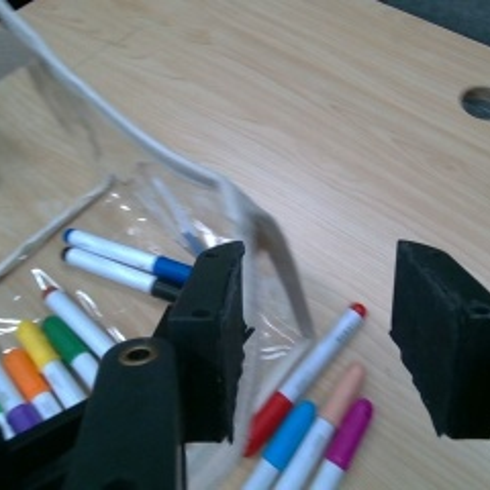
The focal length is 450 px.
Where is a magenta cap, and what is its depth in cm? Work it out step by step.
Pixel: (358, 417)
Edge pixels: (335, 465), (366, 401)
Size in pixels = sqrt((366 - 335)**2 + (465 - 401)**2) = 71 px
Physical size ~ 4.5 cm
Depth = focal length * physical size / size in pixels = 450 * 4.5 / 71 = 28.5 cm
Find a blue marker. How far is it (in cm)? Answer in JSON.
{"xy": [282, 444], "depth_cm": 28.7}
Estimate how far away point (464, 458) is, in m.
0.293
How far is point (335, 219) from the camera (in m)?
0.390
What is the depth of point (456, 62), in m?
0.484
